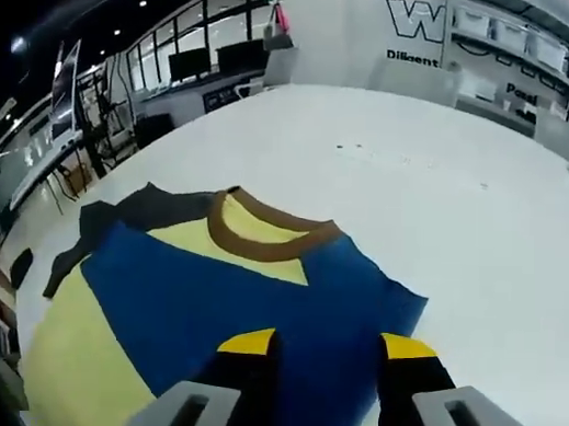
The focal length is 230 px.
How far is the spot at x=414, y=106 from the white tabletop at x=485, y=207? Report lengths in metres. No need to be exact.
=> 0.51 m
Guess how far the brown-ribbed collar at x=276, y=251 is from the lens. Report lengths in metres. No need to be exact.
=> 0.19 m
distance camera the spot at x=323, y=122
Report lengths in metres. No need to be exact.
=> 0.45 m
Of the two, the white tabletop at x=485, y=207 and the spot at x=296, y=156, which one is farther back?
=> The spot at x=296, y=156
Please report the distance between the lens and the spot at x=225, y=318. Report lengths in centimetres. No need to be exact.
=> 15 cm
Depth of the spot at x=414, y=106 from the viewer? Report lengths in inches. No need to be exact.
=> 22 in
